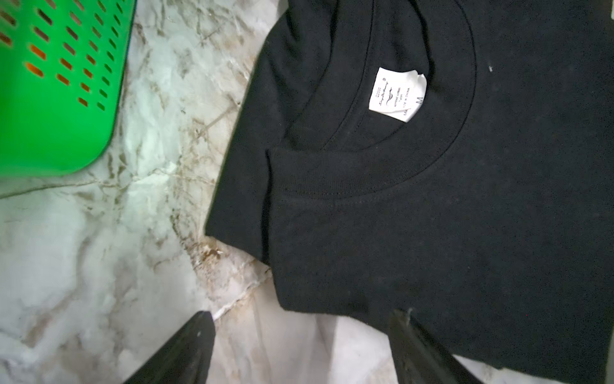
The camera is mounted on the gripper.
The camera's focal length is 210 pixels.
The distance between the lens and the basket wall located at (49, 99) is 11 centimeters.
The distance between the lens and point (555, 212) is 13 centimeters.
The distance between the lens and point (477, 293) is 12 centimeters.
The distance between the lens and point (160, 225) is 14 centimeters.
The distance between the lens and point (111, 57) is 13 centimeters.
The distance between the lens and point (407, 141) is 14 centimeters.
Relative to the camera, point (155, 166) sits at a depth of 14 centimeters.
From the viewpoint of this photo, point (129, 327) is 13 centimeters away.
